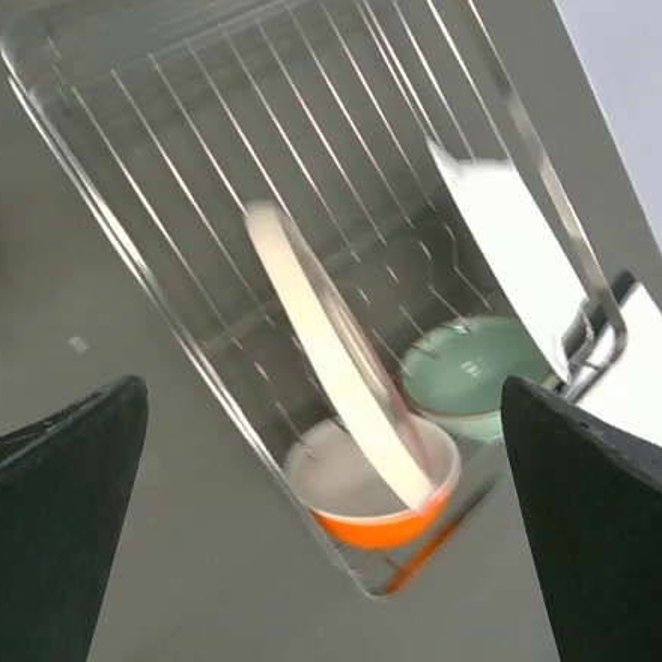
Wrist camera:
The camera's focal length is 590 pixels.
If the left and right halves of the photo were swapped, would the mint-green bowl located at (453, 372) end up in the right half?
No.
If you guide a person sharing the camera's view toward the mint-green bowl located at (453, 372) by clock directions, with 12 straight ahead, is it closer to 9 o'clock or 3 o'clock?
3 o'clock.
